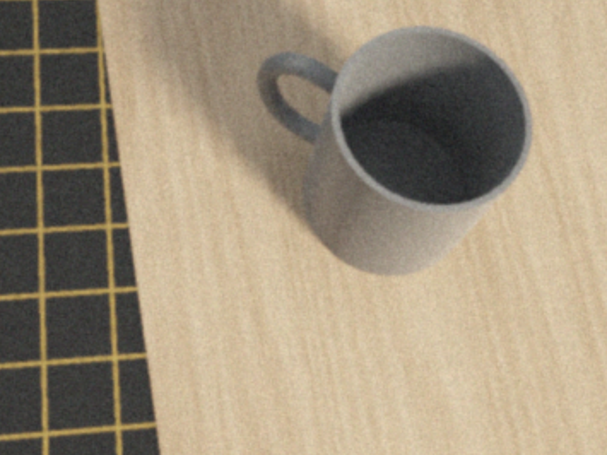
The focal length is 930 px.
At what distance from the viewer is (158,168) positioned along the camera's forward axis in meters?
0.460

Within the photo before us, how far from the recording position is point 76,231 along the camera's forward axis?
1.458ft

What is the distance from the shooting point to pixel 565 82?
0.508m

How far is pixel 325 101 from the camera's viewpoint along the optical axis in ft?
1.590

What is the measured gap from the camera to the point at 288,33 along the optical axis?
495mm

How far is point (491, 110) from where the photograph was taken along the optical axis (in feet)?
1.391

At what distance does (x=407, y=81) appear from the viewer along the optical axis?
0.442 metres

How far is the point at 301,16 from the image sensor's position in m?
0.500

